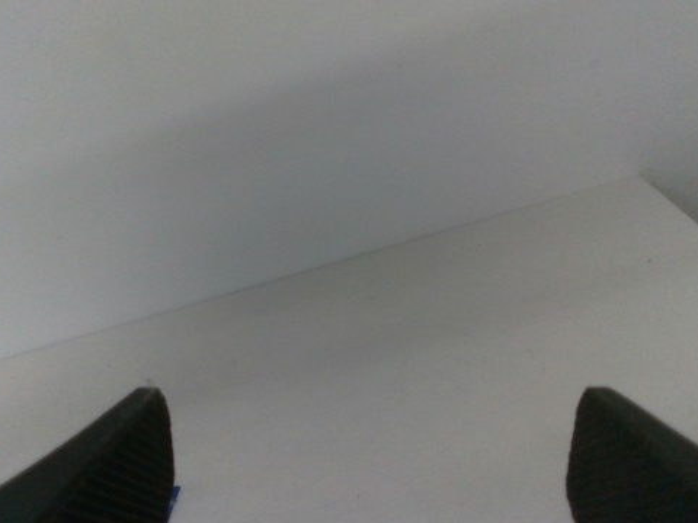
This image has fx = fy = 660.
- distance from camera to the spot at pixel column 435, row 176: 62.6 cm
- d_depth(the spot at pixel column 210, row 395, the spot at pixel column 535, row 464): 16.1 cm
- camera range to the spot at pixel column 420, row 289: 56.8 cm
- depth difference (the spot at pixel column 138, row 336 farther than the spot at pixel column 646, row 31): 9.7 cm
